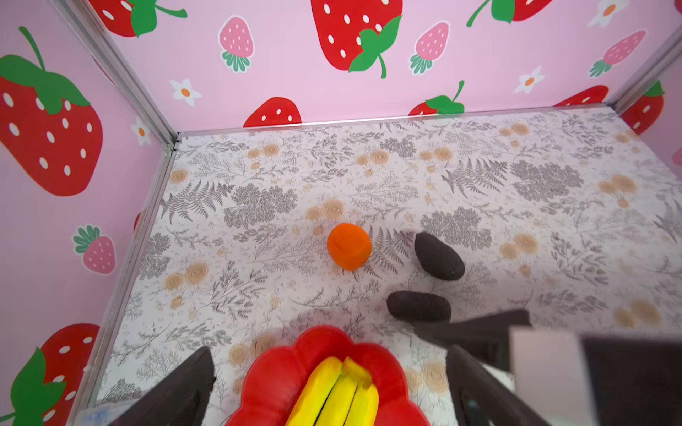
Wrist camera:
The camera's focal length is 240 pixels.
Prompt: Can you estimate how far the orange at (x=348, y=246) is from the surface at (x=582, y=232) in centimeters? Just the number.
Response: 44.3

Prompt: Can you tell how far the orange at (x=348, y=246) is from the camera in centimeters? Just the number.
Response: 38.0

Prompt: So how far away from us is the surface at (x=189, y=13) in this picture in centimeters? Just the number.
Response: 40.6

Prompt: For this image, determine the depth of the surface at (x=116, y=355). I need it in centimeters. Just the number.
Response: 37.5

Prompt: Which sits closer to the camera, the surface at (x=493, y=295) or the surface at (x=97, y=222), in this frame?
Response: surface at (x=493, y=295)

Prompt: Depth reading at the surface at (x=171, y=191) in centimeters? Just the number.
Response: 52.1

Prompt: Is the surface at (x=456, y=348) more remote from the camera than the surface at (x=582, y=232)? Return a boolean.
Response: False

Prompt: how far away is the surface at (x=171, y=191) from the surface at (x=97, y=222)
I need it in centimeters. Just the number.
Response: 13.3

